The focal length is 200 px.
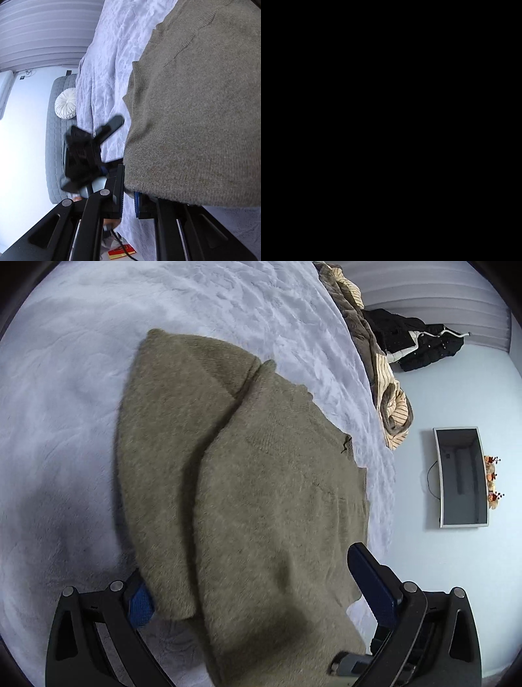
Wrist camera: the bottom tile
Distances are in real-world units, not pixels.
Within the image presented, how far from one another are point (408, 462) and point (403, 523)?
466 mm

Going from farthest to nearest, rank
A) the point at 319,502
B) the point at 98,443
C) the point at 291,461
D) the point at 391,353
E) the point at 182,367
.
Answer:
the point at 391,353
the point at 319,502
the point at 291,461
the point at 182,367
the point at 98,443

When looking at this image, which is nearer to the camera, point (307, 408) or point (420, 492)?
point (307, 408)

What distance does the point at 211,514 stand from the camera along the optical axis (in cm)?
11.7

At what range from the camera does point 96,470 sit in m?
0.082

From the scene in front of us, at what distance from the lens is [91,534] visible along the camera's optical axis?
77 mm

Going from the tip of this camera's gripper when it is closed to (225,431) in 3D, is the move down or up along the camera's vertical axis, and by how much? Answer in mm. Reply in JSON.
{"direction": "up", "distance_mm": 71}

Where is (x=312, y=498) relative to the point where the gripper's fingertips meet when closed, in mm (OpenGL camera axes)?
(54, 19, -84)

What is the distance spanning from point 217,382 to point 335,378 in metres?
0.288

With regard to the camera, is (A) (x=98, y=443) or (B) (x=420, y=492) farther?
(B) (x=420, y=492)

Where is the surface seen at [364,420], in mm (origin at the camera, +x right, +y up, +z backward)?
(243, 152, -421)

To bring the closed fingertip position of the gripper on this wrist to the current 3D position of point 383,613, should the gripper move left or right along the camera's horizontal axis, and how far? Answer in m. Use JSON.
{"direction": "right", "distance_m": 0.051}

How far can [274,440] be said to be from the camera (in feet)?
0.576

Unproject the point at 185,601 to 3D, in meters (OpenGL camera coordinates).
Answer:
(-0.040, -0.060, -0.088)

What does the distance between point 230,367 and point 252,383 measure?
2.3 cm

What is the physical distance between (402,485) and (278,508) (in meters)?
1.508

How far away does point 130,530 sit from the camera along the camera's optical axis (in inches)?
3.32

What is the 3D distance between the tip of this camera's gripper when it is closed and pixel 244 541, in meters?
0.012

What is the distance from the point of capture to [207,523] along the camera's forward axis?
113 millimetres

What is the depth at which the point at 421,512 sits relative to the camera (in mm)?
1123

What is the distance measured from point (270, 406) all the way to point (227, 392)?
0.050m

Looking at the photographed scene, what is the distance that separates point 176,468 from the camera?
111mm

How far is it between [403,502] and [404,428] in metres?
0.837

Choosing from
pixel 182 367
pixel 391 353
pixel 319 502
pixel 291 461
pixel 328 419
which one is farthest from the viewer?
pixel 391 353

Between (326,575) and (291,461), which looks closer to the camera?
(291,461)

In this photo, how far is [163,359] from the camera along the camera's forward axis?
3.68 inches

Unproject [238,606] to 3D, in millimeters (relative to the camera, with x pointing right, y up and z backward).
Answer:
(-14, -71, -104)
